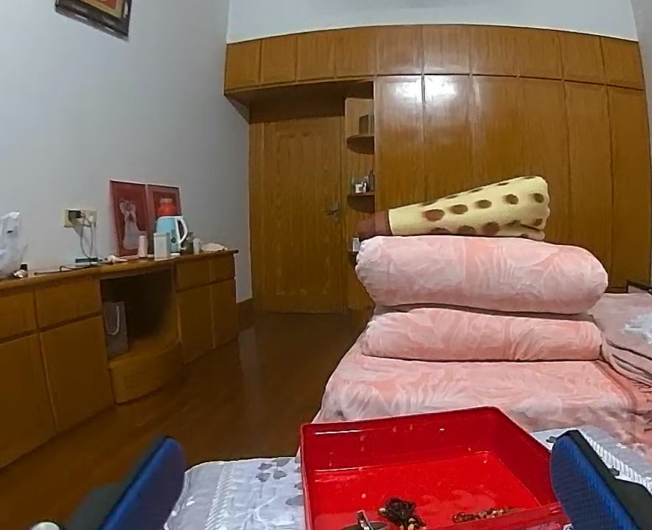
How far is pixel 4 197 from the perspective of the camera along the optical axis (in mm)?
1696

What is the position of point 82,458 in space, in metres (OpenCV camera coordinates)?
(-0.902, 0.669, 1.380)

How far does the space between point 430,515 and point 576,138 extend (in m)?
3.540

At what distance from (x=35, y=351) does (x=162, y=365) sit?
776 mm

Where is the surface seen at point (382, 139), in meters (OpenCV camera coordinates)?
(0.436, -0.997, 3.513)

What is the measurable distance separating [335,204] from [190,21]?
6.729 ft

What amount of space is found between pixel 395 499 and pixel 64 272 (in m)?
1.585

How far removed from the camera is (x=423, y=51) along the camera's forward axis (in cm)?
337.3

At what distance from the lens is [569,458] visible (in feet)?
0.295

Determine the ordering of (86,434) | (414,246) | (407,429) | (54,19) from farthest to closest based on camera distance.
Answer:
(54,19) → (86,434) → (414,246) → (407,429)

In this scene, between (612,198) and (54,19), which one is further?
(612,198)

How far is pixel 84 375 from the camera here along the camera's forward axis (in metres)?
1.633

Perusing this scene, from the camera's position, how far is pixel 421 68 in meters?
3.390

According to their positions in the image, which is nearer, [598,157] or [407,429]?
[407,429]

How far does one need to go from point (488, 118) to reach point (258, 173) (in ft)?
7.115

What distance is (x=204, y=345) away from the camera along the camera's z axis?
8.683 ft

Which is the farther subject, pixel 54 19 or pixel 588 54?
pixel 588 54

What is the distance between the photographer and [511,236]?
1.143m

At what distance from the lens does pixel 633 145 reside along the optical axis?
3.015 metres

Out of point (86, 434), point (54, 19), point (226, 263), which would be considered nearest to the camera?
point (86, 434)

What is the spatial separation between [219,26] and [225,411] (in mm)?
3278

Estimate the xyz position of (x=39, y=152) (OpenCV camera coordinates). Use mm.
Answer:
(-1426, -583, 1902)

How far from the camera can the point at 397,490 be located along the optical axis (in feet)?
1.539
